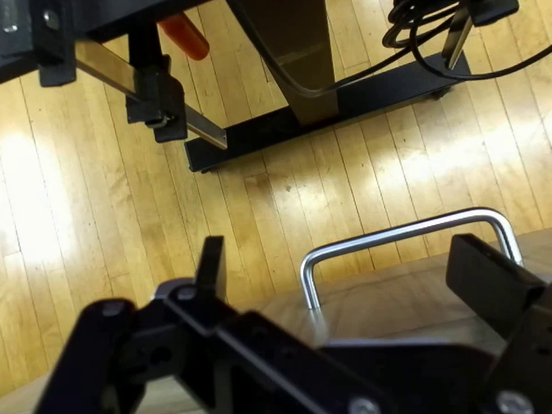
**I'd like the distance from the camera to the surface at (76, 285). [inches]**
The camera is 41.3 inches from the surface at (76, 285).

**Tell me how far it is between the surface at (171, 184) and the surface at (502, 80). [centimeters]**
Somewhere around 76.7 centimeters.

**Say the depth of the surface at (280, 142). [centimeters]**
Its depth is about 89.7 centimeters.

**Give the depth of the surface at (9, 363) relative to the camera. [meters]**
About 1.077 meters from the camera.

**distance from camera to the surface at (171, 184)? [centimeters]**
101.7 centimeters from the camera.

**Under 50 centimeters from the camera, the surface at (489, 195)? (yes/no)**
no

